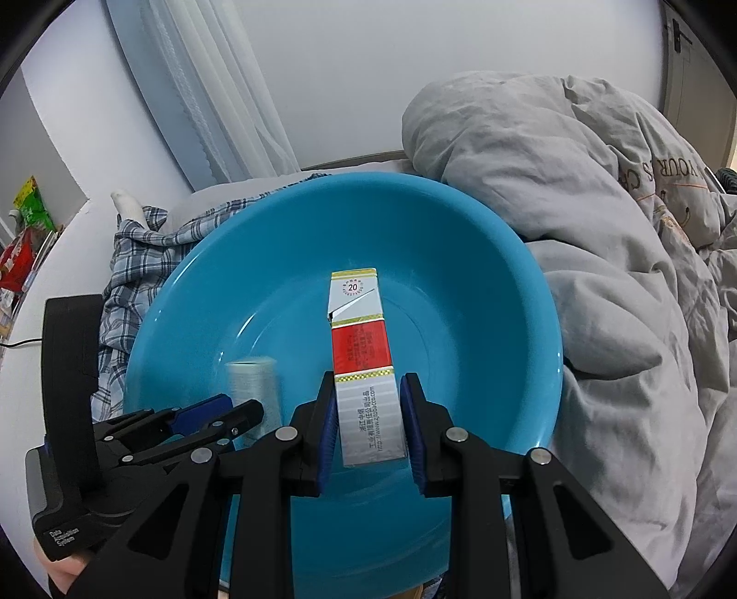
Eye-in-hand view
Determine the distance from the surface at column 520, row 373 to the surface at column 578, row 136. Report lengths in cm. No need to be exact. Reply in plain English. Somewhere around 24 cm.
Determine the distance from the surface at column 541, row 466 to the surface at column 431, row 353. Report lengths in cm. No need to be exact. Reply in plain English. Somewhere around 18 cm.
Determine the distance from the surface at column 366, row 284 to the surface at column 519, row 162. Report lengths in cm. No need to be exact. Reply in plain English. Somewhere around 17 cm.
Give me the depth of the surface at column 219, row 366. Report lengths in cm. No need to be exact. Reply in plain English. The surface at column 219, row 366 sits about 27 cm away.
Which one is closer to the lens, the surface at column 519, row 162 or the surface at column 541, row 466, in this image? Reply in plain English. The surface at column 541, row 466 is closest.
